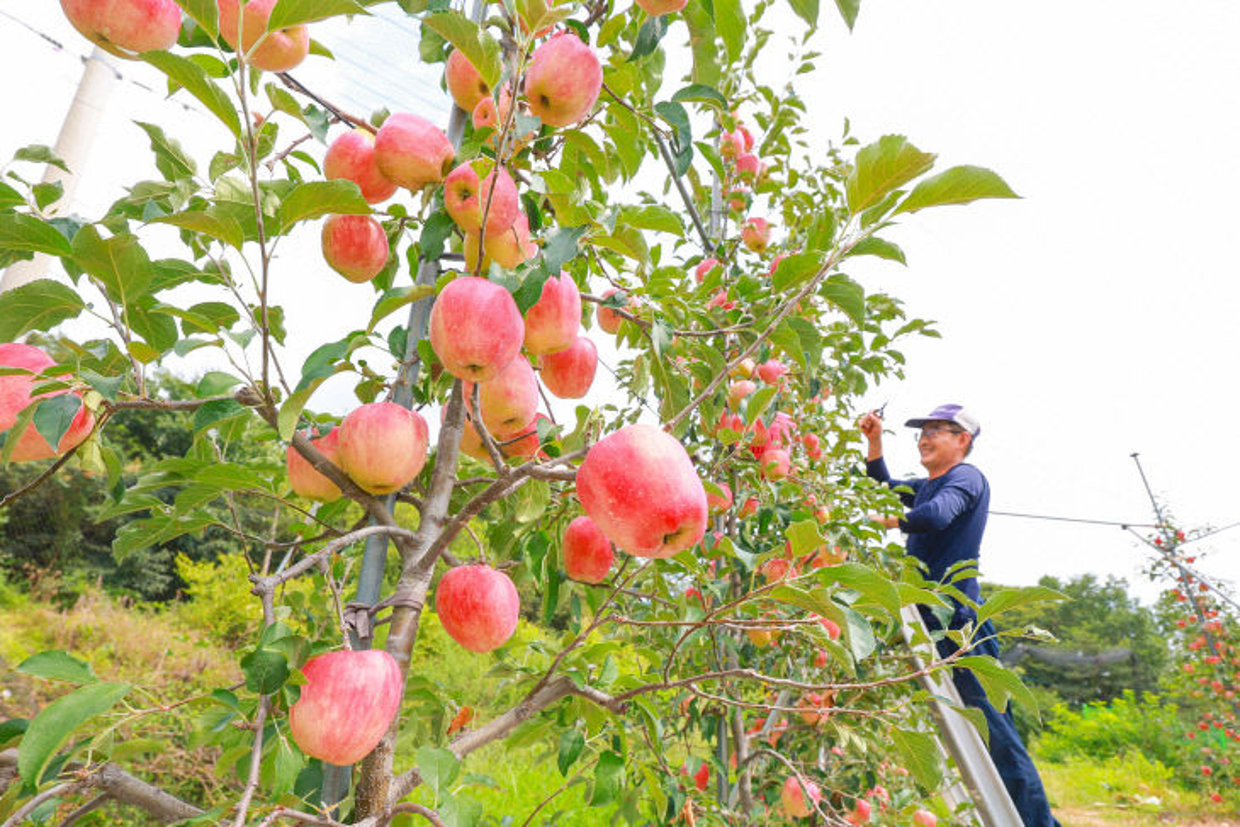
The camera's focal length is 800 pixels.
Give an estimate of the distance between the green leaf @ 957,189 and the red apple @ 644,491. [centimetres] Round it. 29 centimetres
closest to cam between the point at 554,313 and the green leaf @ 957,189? The green leaf @ 957,189
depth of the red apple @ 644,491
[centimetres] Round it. 54 centimetres
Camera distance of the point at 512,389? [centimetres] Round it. 63 centimetres
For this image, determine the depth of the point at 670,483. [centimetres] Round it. 54 centimetres
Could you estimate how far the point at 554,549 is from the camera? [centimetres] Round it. 70 centimetres
